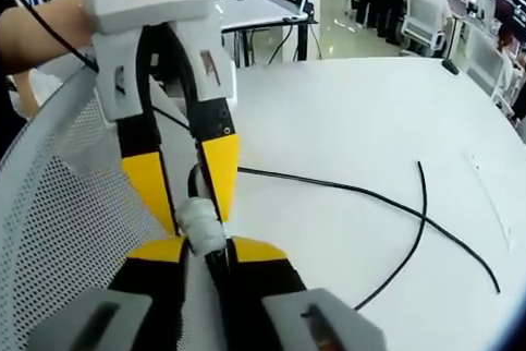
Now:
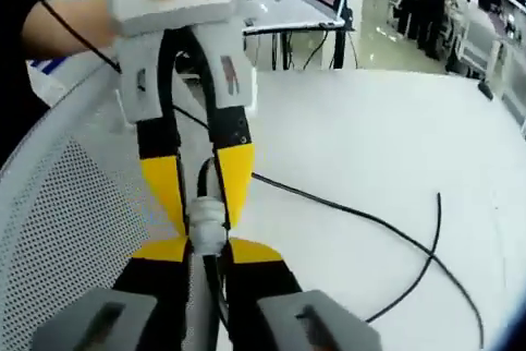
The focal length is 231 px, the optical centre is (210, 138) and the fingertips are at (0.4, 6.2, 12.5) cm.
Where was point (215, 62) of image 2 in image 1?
[194, 57]
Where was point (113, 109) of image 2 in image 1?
[93, 113]
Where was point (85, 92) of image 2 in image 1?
[65, 96]
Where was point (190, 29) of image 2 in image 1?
[168, 26]
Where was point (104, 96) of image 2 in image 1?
[82, 100]
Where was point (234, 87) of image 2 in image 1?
[215, 80]
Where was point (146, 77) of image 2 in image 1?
[125, 75]
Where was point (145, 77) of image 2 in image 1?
[123, 75]
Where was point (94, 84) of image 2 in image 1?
[73, 88]
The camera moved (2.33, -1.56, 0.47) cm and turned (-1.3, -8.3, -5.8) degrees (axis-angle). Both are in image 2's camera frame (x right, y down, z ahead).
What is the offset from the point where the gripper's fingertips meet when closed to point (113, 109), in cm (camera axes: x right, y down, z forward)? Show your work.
Match in image 1: (93, 113)
Lens distortion: too large to triangulate
Depth by eye ≈ 23.5 cm
Right of the camera ≈ -10.5 cm
Down from the camera ≈ -3.2 cm
From the fingertips = (right, down, depth) - fingertips = (-10.5, -3.2, 23.5) - (0.4, 6.2, 12.5) = (-10.9, -9.4, 11.0) cm
Between the fingers? no
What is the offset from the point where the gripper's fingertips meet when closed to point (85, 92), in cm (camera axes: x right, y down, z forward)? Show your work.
Match in image 1: (65, 96)
Lens distortion: too large to triangulate
Depth by eye ≈ 20.3 cm
Right of the camera ≈ -12.5 cm
Down from the camera ≈ -4.7 cm
From the fingertips = (right, down, depth) - fingertips = (-12.5, -4.7, 20.3) - (0.4, 6.2, 12.5) = (-12.9, -10.9, 7.8) cm
Between the fingers? no
